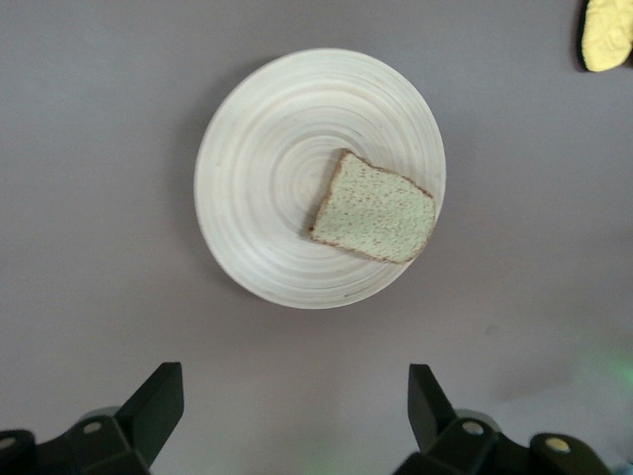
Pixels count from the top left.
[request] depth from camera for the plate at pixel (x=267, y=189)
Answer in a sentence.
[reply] It's about 44.9cm away.
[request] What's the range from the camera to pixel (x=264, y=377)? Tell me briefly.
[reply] 54.5cm or so.
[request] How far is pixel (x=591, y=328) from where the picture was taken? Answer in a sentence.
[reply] That's 75.3cm.
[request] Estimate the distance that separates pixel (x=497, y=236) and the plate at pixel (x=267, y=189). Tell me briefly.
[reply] 37.4cm or so.
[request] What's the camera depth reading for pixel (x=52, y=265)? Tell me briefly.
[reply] 41.0cm from the camera.
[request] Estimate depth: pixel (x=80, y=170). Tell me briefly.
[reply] Somewhere near 39.0cm.
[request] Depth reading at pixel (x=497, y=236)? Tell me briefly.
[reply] Roughly 59.6cm.
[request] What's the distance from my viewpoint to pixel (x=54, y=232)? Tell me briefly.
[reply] Maybe 40.0cm.
